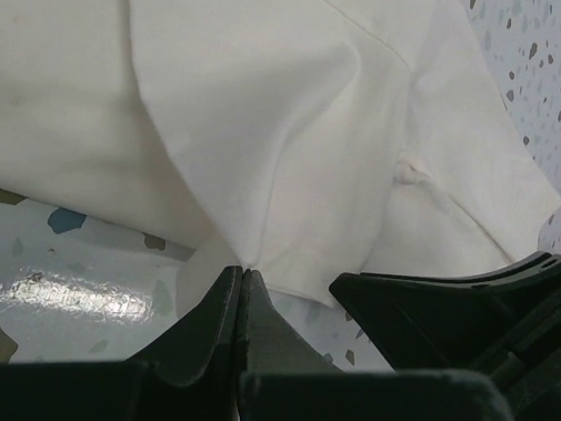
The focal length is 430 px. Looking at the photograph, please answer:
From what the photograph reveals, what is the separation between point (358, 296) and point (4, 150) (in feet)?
0.615

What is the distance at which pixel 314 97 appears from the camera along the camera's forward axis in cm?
24.7

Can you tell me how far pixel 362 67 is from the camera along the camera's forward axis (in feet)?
0.892

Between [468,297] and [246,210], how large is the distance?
0.398 feet

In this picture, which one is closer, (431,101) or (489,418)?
(489,418)

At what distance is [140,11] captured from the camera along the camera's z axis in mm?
182

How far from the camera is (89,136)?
0.177 metres

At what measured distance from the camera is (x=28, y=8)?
0.156 m

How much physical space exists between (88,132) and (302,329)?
0.618 feet

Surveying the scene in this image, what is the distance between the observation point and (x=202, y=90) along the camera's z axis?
206 millimetres

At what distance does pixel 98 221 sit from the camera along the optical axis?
189 millimetres

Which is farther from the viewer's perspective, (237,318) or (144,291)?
(144,291)

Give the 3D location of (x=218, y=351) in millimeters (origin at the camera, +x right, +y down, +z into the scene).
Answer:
(-11, 26, 79)

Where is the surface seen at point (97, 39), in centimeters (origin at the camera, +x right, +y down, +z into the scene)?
(-7.5, -7.0, 17.3)

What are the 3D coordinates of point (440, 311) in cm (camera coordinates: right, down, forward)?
(8.4, 5.3, 23.0)

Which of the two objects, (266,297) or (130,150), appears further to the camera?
(130,150)

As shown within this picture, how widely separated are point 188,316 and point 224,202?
4.59 inches

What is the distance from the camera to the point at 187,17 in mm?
197

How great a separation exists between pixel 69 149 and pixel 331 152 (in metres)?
0.153

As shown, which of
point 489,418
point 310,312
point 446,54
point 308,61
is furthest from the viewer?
point 446,54

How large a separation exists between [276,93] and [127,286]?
0.123m

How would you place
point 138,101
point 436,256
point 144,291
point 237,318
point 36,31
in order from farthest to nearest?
point 436,256 > point 144,291 > point 138,101 > point 36,31 > point 237,318

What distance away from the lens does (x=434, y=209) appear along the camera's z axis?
0.383 m
